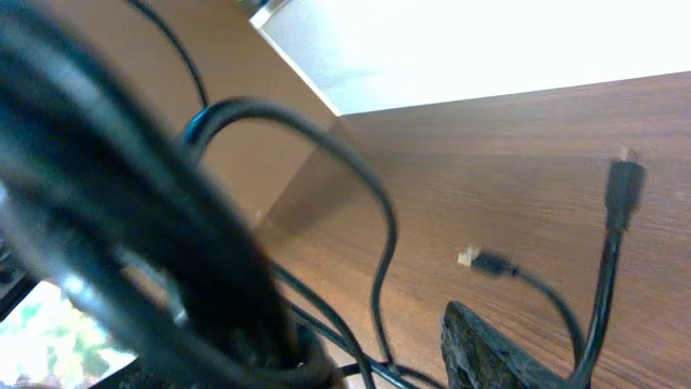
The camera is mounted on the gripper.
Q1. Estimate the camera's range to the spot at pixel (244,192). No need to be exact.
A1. 41 inches

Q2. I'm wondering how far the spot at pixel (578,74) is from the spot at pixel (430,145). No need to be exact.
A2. 11 inches

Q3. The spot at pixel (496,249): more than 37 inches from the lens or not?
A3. Nope

